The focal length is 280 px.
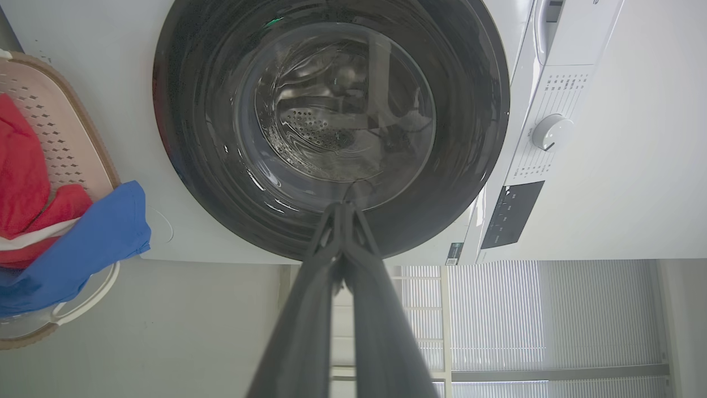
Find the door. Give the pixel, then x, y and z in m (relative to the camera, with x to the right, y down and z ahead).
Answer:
[475,126], at (0.169, -0.101, 0.380)

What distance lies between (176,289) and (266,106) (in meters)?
0.641

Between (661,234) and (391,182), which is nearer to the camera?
(391,182)

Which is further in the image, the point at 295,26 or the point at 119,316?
the point at 119,316

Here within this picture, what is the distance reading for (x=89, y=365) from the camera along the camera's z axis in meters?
0.517

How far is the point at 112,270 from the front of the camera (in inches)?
15.57

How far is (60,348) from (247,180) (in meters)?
0.451

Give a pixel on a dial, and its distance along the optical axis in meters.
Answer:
(552, 132), 0.411 meters

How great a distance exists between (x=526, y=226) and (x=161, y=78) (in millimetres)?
670

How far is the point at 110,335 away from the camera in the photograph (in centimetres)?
56.7

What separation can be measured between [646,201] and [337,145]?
647 millimetres

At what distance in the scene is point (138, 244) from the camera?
1.359 ft

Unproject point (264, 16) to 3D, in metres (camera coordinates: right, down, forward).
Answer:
(-0.106, -0.217, 0.318)

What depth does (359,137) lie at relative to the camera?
0.474 meters

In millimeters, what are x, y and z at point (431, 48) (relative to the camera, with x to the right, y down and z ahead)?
(96, -188, 338)

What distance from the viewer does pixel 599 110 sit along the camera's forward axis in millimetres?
425

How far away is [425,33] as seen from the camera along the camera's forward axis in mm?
325

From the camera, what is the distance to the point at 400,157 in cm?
46.0

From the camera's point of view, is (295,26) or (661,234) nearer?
(295,26)
